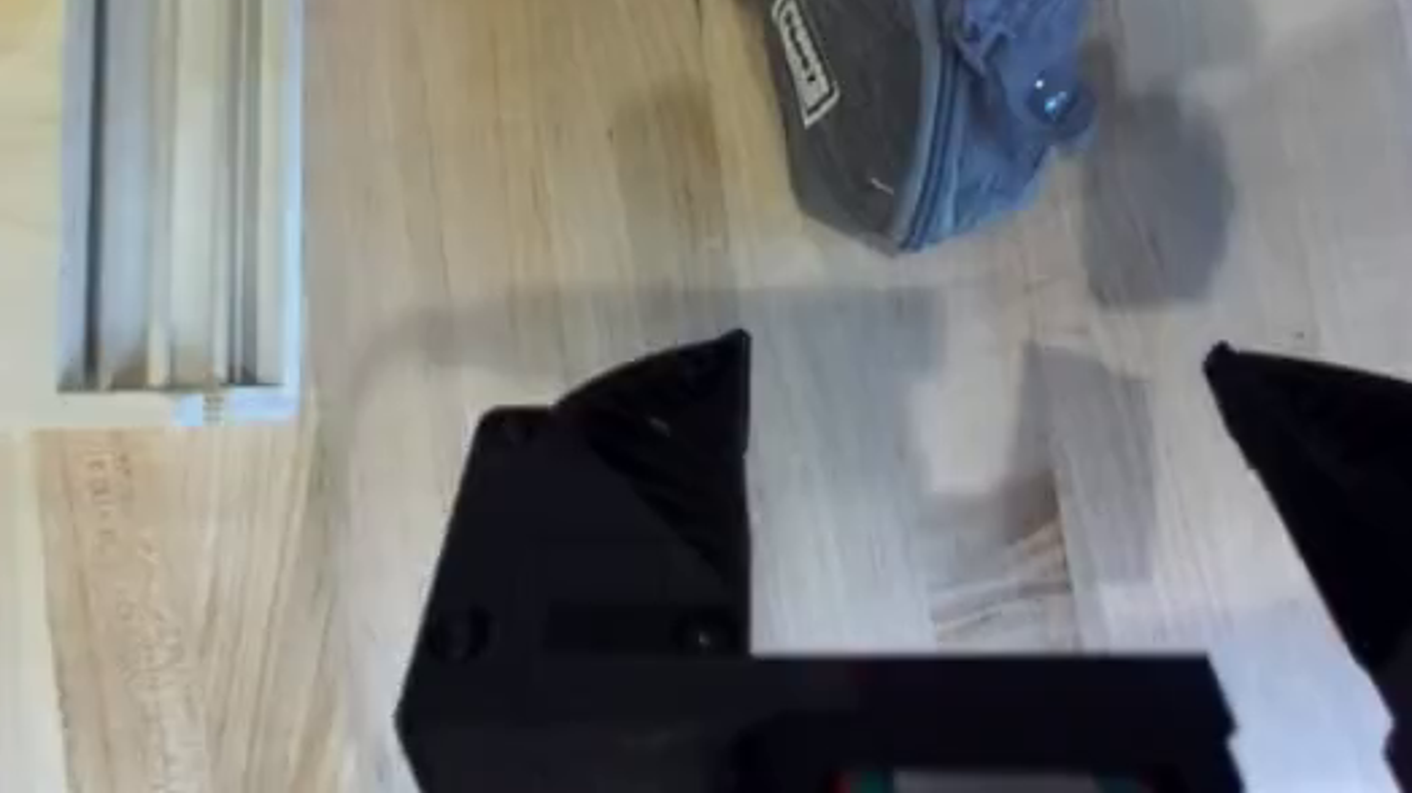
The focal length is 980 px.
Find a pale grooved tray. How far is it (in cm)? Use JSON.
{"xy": [171, 120], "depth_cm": 29.0}
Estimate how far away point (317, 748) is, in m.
0.31
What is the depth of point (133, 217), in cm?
27.9
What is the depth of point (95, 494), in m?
0.32
